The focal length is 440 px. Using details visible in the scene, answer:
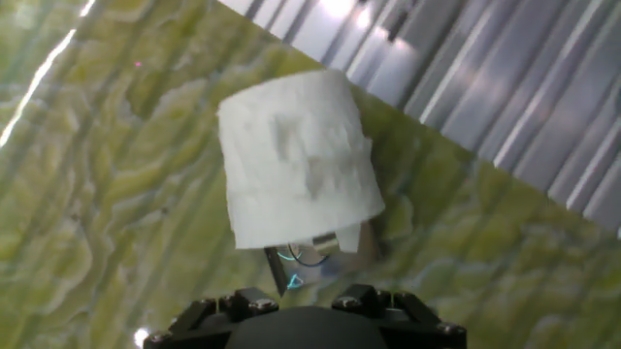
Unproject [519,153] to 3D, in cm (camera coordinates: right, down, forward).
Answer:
(18.8, -1.5, 40.1)

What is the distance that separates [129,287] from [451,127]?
0.328 meters

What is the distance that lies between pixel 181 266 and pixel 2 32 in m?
0.259

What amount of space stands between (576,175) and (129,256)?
0.415 metres

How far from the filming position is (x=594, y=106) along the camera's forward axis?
40.0 centimetres

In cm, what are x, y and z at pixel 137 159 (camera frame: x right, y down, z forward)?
(-15.8, -1.0, 39.4)

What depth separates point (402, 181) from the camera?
0.400 m

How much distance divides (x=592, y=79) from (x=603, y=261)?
168 mm

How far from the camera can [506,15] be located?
0.393 metres

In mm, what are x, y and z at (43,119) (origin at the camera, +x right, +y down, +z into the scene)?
(-239, -45, 390)

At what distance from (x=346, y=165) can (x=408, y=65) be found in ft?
0.499

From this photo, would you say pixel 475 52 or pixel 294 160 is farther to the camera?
pixel 475 52

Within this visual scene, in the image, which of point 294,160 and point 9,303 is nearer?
point 294,160

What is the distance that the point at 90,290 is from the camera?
40.3 centimetres

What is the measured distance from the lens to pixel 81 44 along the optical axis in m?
0.386

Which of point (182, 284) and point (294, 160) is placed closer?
point (294, 160)

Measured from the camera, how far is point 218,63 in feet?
1.279

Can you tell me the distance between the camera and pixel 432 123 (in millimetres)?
398

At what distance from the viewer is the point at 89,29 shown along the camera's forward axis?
0.386m

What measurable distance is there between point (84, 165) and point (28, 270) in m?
0.111

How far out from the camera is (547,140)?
15.79 inches
